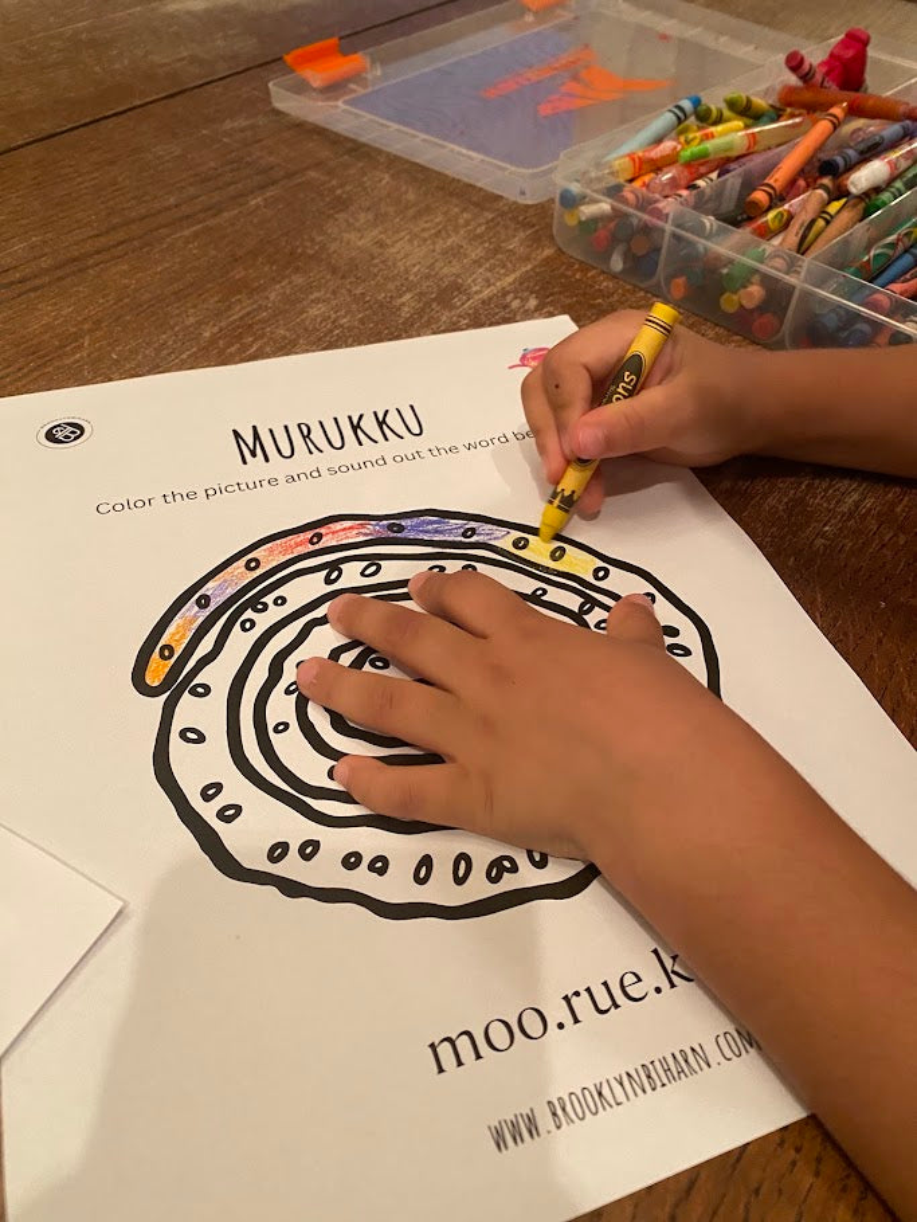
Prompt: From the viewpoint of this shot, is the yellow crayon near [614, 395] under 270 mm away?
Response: Nope.

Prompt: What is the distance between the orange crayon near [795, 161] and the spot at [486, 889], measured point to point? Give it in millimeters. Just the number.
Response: 360

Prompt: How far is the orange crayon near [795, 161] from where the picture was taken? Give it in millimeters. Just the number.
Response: 572

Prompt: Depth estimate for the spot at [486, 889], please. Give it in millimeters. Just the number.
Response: 363

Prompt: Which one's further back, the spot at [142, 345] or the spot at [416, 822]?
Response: spot at [142, 345]

